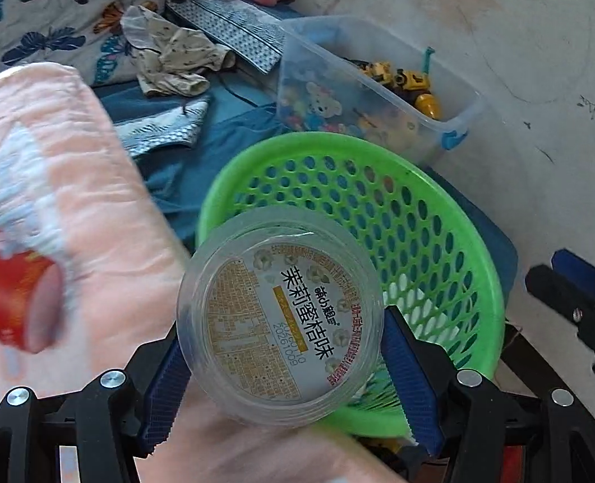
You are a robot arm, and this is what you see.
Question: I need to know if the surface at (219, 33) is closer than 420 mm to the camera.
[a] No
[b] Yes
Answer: [a]

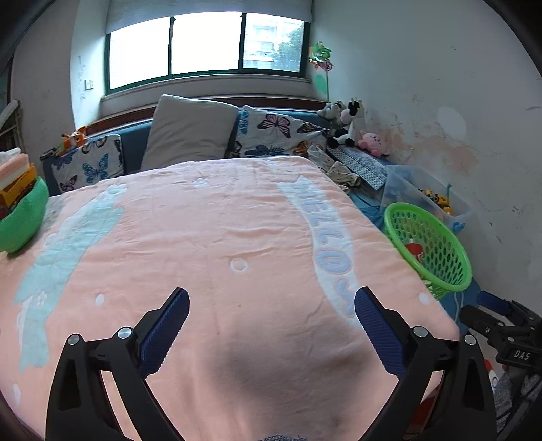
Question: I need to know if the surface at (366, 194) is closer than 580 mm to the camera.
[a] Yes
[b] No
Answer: [b]

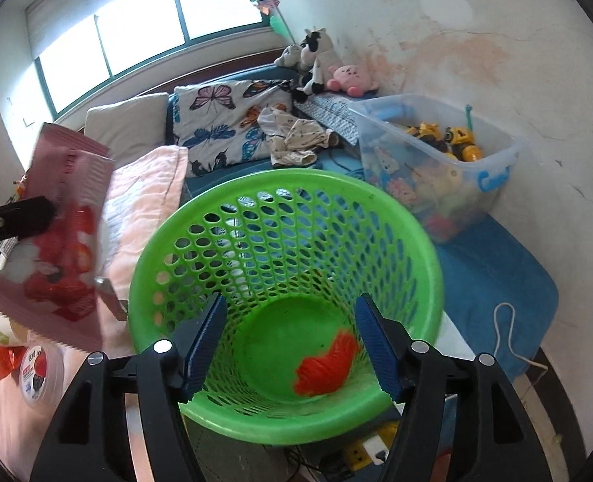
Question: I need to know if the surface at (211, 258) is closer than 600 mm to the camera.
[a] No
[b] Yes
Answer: [b]

